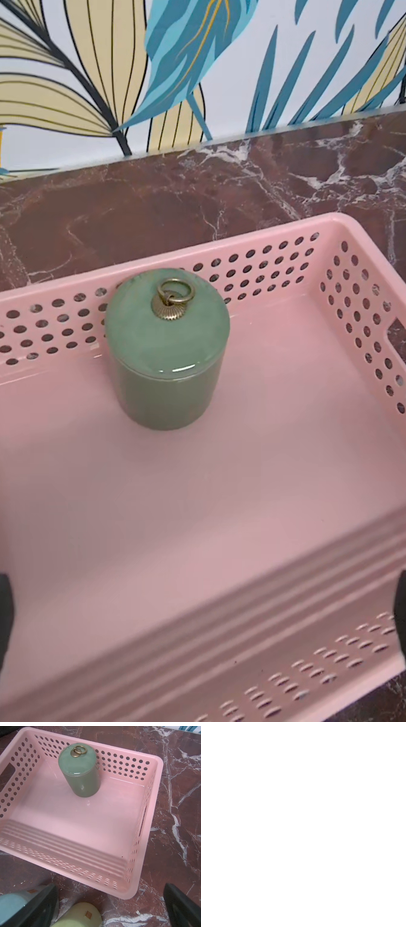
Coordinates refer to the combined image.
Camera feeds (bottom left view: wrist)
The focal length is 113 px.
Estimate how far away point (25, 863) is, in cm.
25.7
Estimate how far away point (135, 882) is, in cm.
16.4
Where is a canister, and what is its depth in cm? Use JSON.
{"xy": [80, 773], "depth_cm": 22.5}
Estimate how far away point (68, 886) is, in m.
0.241
